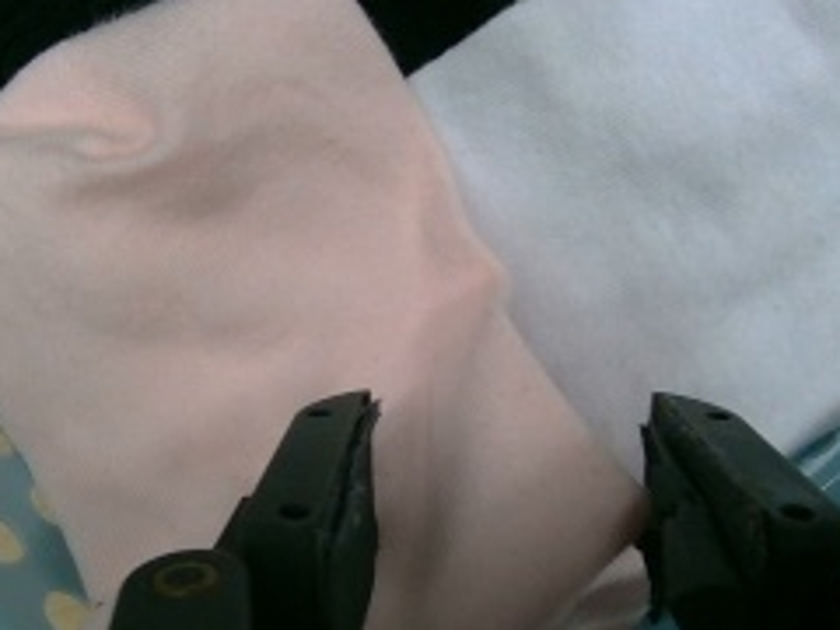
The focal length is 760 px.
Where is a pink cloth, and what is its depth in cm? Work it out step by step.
Pixel: (197, 260)
Endpoints: (68, 536), (501, 286)
Size in pixels = √((501 - 68)² + (536 - 286)²) = 500 px
True size ≈ 7.4 cm
Distance from the camera = focal length · true size / size in pixels = 760 · 7.4 / 500 = 11.2 cm
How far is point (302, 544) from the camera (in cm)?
6.7
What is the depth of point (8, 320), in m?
0.112
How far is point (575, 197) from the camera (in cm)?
11.5
